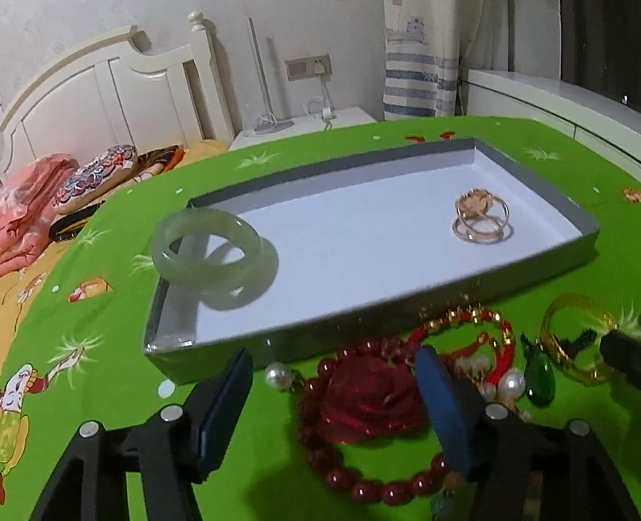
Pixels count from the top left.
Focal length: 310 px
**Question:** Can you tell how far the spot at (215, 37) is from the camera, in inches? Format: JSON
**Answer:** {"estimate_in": 36.3}

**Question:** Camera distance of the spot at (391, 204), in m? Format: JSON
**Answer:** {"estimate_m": 0.248}

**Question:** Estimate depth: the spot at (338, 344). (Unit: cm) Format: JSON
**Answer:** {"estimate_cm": 15.0}

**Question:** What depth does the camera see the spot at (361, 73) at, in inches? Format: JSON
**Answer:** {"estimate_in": 42.9}

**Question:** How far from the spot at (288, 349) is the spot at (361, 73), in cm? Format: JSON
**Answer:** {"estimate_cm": 125.7}

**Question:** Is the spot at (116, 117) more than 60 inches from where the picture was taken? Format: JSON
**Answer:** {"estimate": false}

